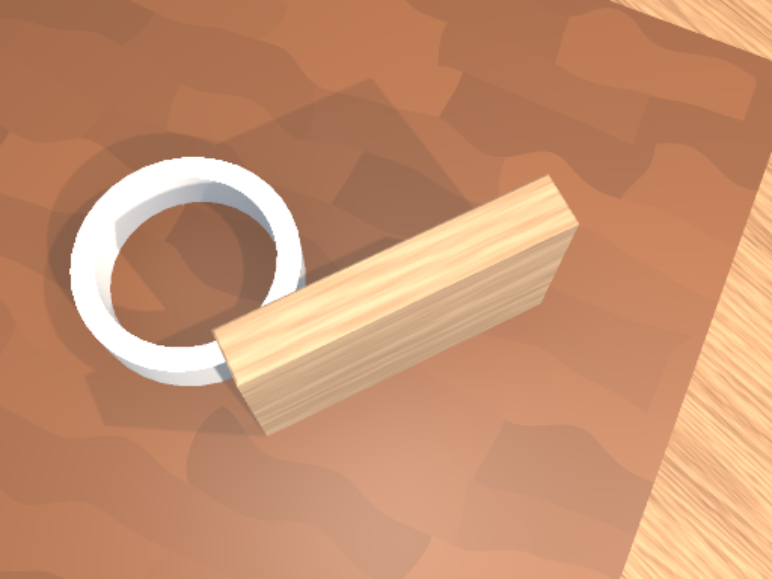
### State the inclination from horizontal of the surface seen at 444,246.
0 deg

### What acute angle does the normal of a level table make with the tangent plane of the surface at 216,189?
1 deg

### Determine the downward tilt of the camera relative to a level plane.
70 deg

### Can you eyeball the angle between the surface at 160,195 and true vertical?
0 deg

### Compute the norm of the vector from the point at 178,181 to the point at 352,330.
13 cm

